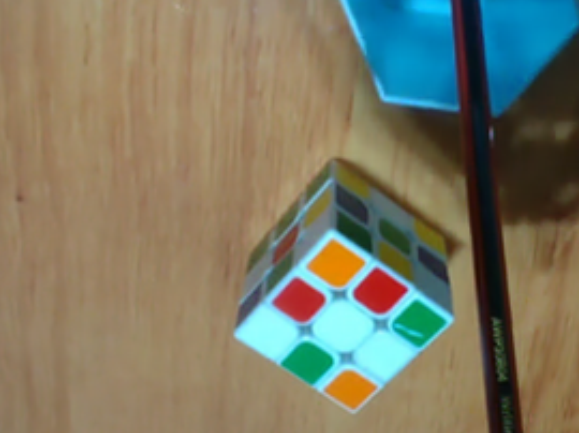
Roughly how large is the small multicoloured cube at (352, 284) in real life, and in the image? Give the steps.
True size: about 7.2 cm
Opposite edges: (290, 371), (404, 213)
Size in pixels = sqrt((404 - 290)^2 + (371 - 213)^2) = 195 px
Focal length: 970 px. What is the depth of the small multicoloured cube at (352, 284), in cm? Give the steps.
Depth = focal length * true size / size in pixels = 970 * 7.2 / 195 = 35.8 cm
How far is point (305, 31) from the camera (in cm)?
33.1
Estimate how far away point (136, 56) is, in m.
0.337
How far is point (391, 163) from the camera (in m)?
0.357
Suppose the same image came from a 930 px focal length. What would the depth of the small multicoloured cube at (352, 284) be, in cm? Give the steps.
Depth = focal length * true size / size in pixels = 930 * 7.2 / 195 = 34.3 cm
